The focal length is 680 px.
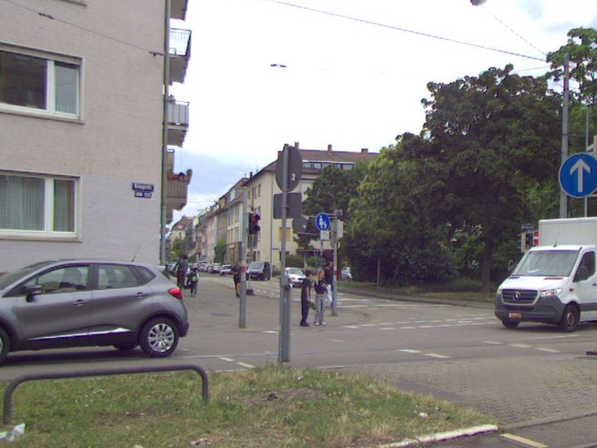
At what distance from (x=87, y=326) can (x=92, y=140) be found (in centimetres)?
833

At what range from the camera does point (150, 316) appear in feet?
36.5

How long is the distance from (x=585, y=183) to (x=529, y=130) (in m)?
23.5

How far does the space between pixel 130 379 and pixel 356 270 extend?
48481 millimetres

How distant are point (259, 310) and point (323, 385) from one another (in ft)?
44.5

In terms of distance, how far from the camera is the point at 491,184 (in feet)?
123

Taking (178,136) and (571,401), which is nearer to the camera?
(571,401)

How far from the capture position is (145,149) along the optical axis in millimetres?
18571

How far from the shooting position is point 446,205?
34819mm

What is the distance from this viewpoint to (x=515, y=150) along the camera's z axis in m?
31.2

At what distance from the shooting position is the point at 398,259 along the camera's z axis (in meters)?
41.6

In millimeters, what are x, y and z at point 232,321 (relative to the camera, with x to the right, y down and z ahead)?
(-1690, 2442, 17772)

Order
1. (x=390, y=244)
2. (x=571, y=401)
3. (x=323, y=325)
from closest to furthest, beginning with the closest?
(x=571, y=401)
(x=323, y=325)
(x=390, y=244)

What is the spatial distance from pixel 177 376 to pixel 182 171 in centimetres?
2133

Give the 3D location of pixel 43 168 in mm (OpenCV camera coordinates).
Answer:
(-6243, -1278, 17251)

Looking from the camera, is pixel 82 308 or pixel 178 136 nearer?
pixel 82 308

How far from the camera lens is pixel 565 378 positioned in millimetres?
8703

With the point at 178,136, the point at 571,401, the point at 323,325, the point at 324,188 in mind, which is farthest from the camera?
the point at 324,188

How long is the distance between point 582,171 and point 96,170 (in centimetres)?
1249

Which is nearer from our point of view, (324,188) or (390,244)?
(390,244)

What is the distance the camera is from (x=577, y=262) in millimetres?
17558

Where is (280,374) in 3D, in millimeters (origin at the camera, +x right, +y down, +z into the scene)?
(-220, 1805, 8429)

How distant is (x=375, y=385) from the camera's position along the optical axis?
7.90 metres
